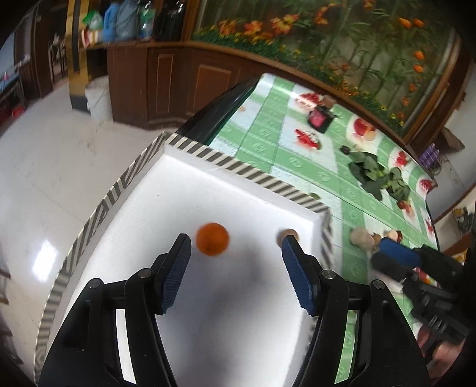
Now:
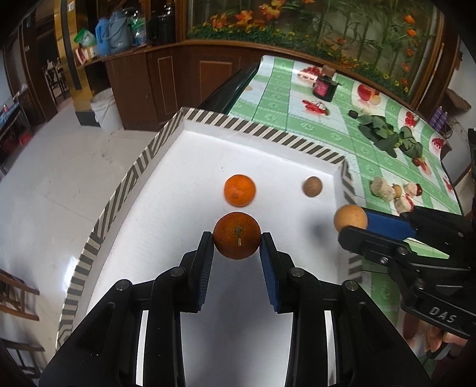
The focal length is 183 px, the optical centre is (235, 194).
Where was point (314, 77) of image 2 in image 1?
[312, 105]
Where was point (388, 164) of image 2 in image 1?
[373, 208]
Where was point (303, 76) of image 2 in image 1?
[300, 101]
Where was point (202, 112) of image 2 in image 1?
[185, 140]
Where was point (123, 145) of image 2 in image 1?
[109, 138]
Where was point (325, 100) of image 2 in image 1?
[319, 131]
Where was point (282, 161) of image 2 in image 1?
[262, 203]
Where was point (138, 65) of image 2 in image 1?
[138, 58]
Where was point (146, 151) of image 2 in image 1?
[119, 183]
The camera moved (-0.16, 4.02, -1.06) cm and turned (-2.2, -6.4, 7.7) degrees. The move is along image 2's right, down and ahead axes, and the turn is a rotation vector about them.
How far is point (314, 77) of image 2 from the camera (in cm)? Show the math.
In image 1: (312, 105)
Lens distortion: too large to triangulate
Depth ≈ 42.6 cm
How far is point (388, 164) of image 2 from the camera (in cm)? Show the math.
In image 1: (373, 208)
Lens distortion: too large to triangulate
Depth ≈ 27.4 cm
